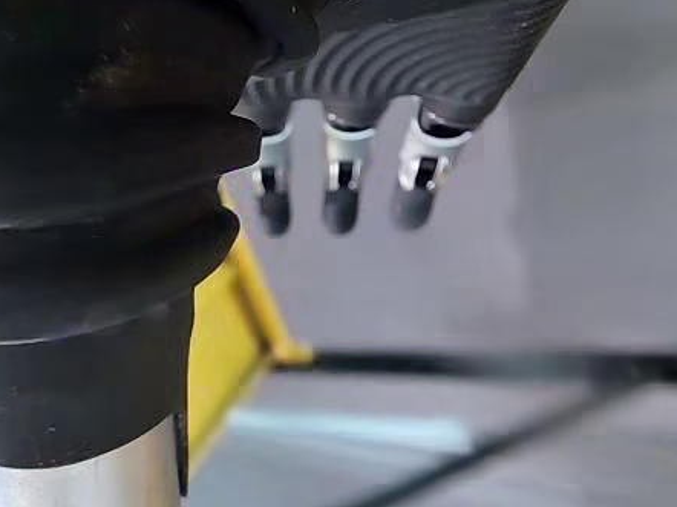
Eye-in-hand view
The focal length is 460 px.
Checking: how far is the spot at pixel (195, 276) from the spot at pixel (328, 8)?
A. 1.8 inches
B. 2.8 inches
A
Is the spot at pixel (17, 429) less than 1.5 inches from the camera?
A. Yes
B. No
B
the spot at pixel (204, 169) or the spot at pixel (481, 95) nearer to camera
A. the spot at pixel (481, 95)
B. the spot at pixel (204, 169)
B
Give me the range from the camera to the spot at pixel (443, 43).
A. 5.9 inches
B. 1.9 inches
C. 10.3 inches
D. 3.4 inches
D
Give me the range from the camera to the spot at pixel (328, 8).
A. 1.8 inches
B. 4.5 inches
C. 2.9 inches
C
